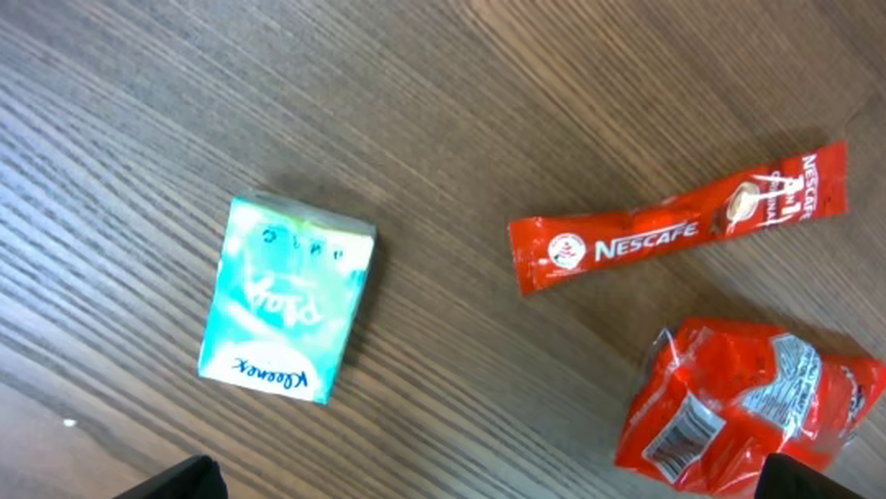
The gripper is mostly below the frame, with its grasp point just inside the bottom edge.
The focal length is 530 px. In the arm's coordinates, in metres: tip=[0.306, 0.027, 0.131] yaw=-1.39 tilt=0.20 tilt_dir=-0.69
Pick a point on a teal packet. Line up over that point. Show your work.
Teal packet: at (299, 248)
Spot straight below the gripper: (439, 268)
Error right in the image ≈ -0.051 m
Error up in the image ≈ 0.017 m
Image right, in the arm's axes = (cos(yaw), sin(yaw)) = (cos(-1.39), sin(-1.39)) = (0.180, -0.984)
Image up, in the arm's axes = (-sin(yaw), cos(yaw)) = (0.984, 0.180)
Move = error right · image right + error up · image up = -0.051 · (0.180, -0.984) + 0.017 · (0.984, 0.180) = (0.008, 0.053) m
New position = tip + move = (0.306, 0.027) + (0.008, 0.053) = (0.314, 0.080) m
Length of the move = √(0.008² + 0.053²) = 0.054 m
Lined up already (within 0.02 m)? 0.054 ≥ 0.02, so no
